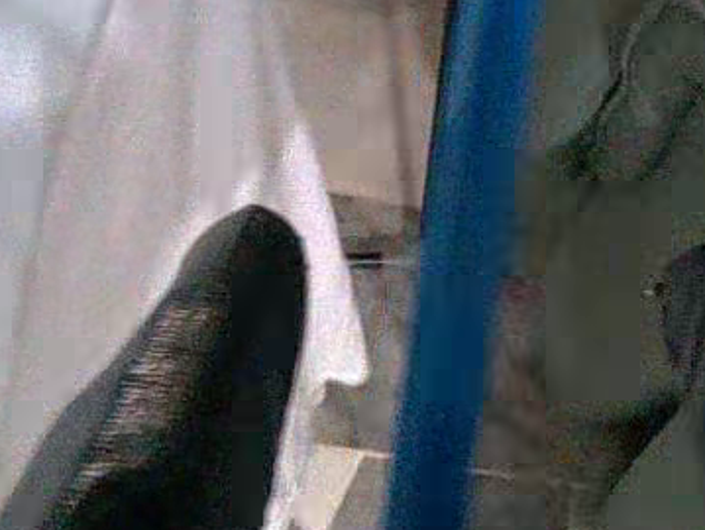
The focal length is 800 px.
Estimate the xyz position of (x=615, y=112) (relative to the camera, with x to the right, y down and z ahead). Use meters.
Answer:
(0.197, -0.114, 0.580)

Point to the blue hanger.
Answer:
[470,207]

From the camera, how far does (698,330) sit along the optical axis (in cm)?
9.0

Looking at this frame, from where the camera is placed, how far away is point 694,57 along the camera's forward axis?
49.1 cm

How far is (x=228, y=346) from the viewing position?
0.236 ft

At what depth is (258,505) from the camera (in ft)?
0.255

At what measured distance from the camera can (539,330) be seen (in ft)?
2.825

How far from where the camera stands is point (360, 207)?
922 mm

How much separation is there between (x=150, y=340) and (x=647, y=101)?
1.781ft

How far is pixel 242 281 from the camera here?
3.22 inches

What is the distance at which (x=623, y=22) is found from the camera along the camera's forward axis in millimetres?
542

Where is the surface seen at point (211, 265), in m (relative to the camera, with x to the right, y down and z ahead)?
(-0.015, 0.000, 0.084)
